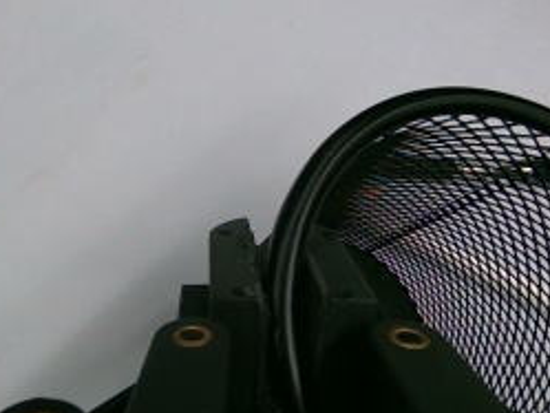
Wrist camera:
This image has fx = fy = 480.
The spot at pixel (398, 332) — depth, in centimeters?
7.4
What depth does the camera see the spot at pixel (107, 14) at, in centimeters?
29.1
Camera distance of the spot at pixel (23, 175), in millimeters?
243
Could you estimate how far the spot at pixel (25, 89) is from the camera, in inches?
10.4
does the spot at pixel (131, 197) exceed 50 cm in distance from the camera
No
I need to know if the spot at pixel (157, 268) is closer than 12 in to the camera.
Yes
